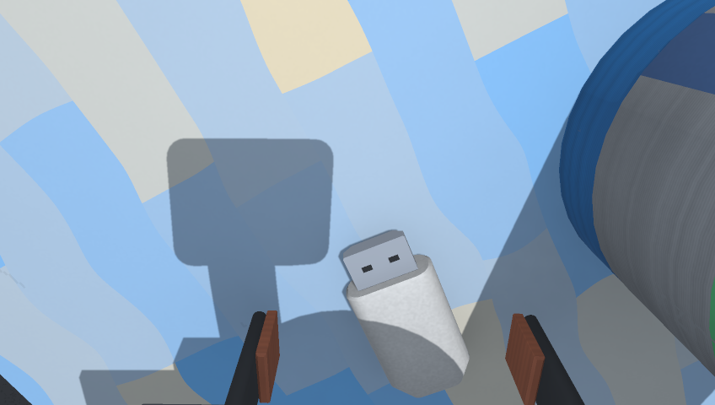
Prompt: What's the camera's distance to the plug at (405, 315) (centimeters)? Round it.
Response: 11 centimeters

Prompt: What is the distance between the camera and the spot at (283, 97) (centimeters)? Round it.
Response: 10 centimeters

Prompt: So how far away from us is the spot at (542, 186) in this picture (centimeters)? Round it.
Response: 11 centimeters

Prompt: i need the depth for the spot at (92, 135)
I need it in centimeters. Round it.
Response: 10 centimeters

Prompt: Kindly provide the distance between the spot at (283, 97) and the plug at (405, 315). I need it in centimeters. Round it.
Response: 5 centimeters

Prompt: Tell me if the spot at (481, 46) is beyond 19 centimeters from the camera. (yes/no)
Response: No

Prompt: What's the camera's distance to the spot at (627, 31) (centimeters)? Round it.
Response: 9 centimeters

